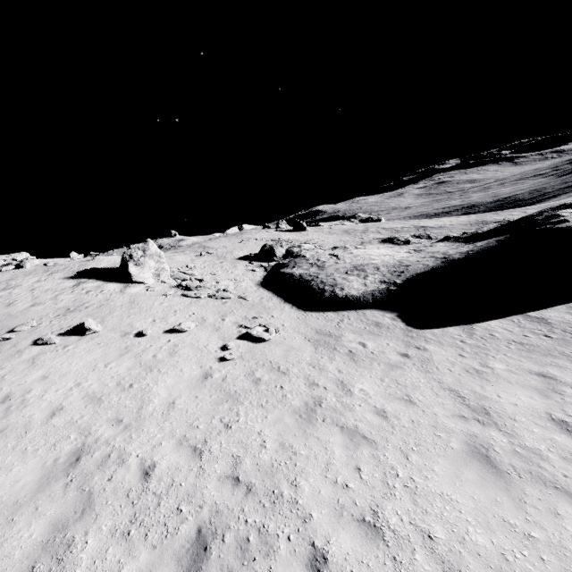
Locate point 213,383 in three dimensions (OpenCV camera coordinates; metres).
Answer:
(-2.52, 3.39, 9.91)

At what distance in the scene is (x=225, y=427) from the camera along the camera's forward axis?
7.70 metres

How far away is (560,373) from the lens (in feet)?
30.6

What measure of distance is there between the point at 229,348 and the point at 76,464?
20.9 ft

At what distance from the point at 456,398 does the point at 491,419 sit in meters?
1.06

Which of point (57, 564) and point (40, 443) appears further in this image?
point (40, 443)

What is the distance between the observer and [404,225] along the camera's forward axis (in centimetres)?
5659

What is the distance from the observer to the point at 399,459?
6266 mm

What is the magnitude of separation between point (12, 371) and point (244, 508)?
10589mm

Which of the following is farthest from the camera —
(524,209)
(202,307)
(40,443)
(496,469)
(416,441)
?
(524,209)

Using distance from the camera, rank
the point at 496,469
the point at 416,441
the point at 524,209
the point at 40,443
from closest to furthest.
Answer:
the point at 496,469 < the point at 416,441 < the point at 40,443 < the point at 524,209

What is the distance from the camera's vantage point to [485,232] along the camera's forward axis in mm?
25422

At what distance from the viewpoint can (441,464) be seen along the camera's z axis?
19.9 ft

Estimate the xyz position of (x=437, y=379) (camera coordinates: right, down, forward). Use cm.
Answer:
(500, 308, 944)

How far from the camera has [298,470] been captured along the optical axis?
6180 millimetres

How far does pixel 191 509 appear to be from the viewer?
5.50 meters

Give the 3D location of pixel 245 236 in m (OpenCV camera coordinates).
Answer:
(-8.00, -9.76, 56.28)

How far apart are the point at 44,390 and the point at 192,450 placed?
20.3 ft

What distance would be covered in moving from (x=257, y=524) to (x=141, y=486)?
8.91 feet

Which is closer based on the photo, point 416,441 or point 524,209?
point 416,441

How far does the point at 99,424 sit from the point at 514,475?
1004 centimetres

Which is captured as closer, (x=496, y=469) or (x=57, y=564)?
(x=57, y=564)

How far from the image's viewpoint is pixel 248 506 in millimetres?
5480
